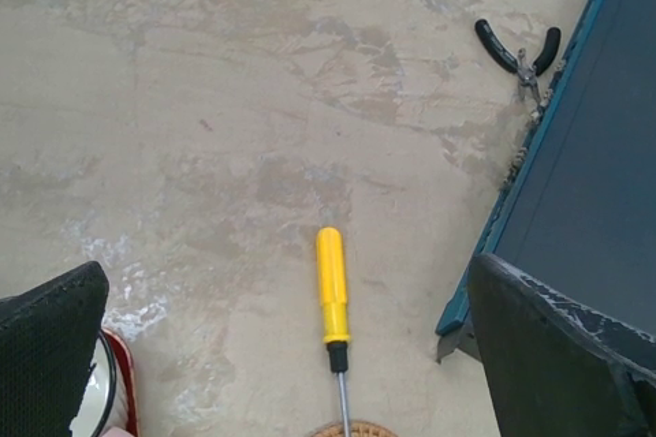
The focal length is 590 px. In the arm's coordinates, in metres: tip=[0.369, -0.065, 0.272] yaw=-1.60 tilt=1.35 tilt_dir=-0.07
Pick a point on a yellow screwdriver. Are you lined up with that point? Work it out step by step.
Yellow screwdriver: pixel (331, 253)
Going straight down, the gripper lands at: (238, 408)
Offset right in the image ≈ 0.057 m
Offset up in the image ≈ 0.101 m
Image right, in the arm's axes = (cos(yaw), sin(yaw)) = (cos(-1.60), sin(-1.60)) = (-0.029, -1.000)
Image up, in the arm's axes = (-sin(yaw), cos(yaw)) = (1.000, -0.029)
Move = offset right · image right + offset up · image up = 0.057 · (-0.029, -1.000) + 0.101 · (1.000, -0.029) = (0.099, -0.060) m
Target = tip + move = (0.369, -0.065) + (0.099, -0.060) = (0.468, -0.125) m
Distance to move = √(0.099² + (-0.060)²) = 0.116 m
Lined up (within 0.02 m)? 0.116 ≥ 0.02, so no
